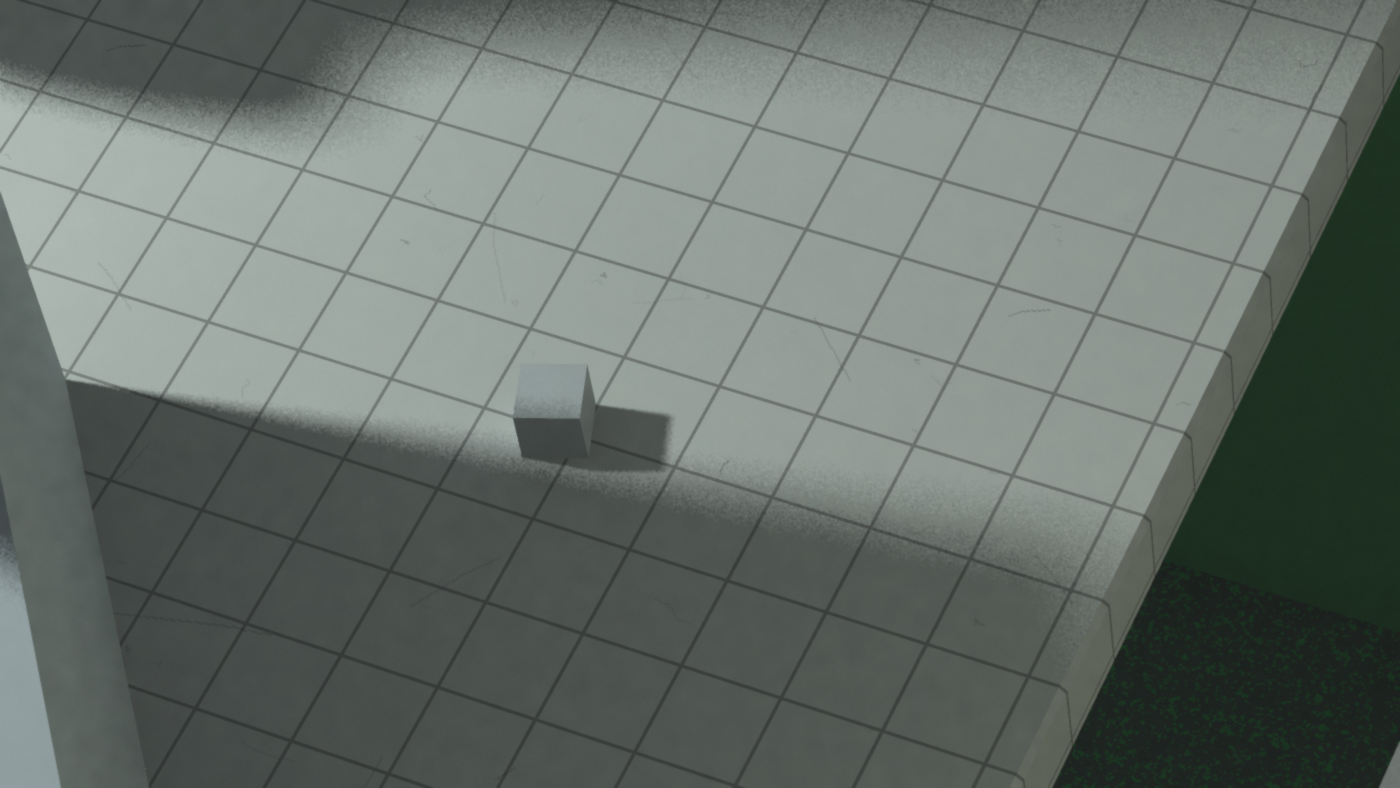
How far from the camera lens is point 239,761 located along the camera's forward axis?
4.754 feet

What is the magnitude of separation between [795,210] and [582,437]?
4.02 inches

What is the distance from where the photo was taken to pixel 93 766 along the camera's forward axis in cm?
127.7

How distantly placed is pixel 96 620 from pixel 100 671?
3.5 cm

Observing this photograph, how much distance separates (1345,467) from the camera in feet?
8.127

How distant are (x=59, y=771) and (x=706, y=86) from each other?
45.1 centimetres

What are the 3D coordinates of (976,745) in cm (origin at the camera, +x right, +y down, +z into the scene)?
(7.3, 9.3, 142.5)

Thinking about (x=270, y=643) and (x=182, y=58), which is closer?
(x=270, y=643)

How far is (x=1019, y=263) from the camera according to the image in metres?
1.520

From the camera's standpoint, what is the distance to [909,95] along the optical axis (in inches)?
61.47

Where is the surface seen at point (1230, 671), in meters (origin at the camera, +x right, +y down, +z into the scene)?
(0.252, 0.132, 2.563)

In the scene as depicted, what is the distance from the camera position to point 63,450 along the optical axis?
4.764 ft

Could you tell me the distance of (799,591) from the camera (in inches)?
57.54

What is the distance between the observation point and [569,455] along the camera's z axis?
4.908 ft

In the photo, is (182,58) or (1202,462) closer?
(1202,462)

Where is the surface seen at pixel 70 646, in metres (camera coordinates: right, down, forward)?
(-0.152, 0.061, 1.302)

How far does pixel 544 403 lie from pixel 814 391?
7.6cm

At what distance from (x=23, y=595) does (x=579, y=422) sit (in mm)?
304

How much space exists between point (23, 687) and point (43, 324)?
0.324m

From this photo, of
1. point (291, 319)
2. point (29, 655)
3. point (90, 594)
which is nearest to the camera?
point (29, 655)

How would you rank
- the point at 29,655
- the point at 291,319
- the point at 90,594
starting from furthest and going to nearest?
the point at 291,319 > the point at 90,594 > the point at 29,655

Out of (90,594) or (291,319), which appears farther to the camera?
(291,319)

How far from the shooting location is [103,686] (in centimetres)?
137.6
